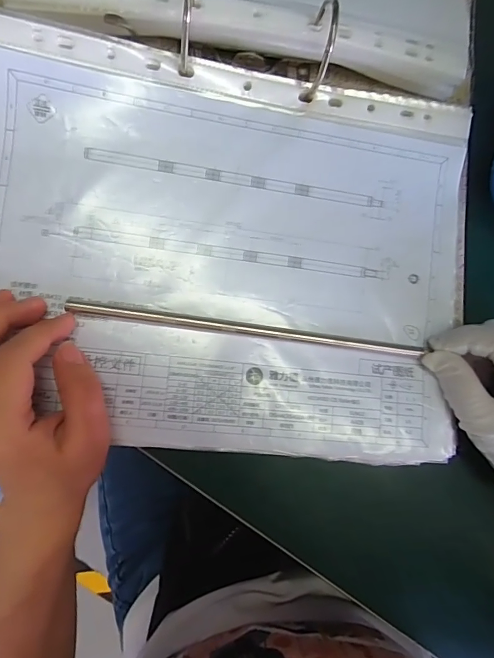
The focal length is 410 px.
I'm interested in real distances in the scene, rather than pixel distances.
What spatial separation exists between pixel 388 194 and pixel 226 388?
6.57 inches

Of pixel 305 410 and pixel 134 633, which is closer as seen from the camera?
pixel 305 410

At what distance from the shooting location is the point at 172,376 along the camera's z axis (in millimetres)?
247

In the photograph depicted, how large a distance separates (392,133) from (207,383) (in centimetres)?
20.2

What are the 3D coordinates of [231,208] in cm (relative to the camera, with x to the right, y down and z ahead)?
(-1.0, -7.5, 25.6)

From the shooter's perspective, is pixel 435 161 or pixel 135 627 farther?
pixel 135 627

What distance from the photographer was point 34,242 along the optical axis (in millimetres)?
239

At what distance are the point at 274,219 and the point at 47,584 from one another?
0.257 meters

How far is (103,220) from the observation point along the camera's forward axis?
246 millimetres

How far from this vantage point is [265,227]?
0.852 ft

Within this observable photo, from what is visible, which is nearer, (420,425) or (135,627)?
(420,425)

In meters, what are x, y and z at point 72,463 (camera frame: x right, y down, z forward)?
(-0.089, 0.069, 0.210)

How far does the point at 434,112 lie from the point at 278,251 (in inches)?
5.51

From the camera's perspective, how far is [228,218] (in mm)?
256

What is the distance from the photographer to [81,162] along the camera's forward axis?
24.5cm

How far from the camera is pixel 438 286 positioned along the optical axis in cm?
27.6

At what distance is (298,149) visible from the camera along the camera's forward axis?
0.266 m

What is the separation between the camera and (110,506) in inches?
18.46

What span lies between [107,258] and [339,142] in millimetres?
165

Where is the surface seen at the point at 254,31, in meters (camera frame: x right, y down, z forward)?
(0.005, -0.189, 0.262)

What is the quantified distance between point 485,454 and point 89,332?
26.0 cm
